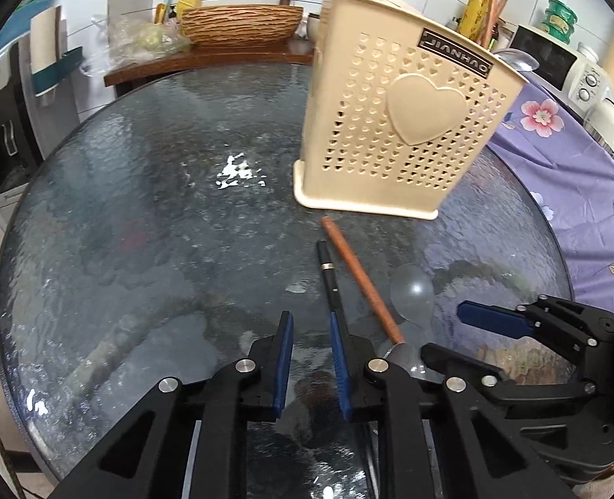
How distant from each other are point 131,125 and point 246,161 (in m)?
0.198

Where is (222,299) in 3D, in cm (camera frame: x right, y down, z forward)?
(-5.2, 3.0, 14.8)

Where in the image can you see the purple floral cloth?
[564, 154]

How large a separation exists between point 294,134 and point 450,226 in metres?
0.195

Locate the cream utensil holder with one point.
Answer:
[402,109]

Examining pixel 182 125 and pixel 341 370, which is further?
pixel 182 125

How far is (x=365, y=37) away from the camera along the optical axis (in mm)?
95

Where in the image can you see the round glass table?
[118,204]

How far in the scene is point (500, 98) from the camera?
4.37 inches

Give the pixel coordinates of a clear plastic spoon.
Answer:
(412, 294)

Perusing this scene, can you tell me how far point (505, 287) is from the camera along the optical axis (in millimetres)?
189

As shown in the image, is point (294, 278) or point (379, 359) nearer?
point (379, 359)

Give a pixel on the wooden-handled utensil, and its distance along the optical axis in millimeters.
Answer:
(362,282), 163 millimeters

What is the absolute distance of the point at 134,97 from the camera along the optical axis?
0.306 meters

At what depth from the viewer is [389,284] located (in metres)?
0.172

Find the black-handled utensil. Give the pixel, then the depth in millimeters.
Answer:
[329, 274], 164 millimeters

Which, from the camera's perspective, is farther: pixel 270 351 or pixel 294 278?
pixel 294 278

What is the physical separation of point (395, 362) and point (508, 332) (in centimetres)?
8.8

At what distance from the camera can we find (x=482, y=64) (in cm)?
9.5

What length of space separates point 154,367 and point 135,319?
0.034 metres

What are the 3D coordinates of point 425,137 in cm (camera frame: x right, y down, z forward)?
(7.9, -7.5, 14.6)

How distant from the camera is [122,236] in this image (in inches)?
6.29

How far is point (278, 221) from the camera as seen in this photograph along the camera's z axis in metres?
0.190
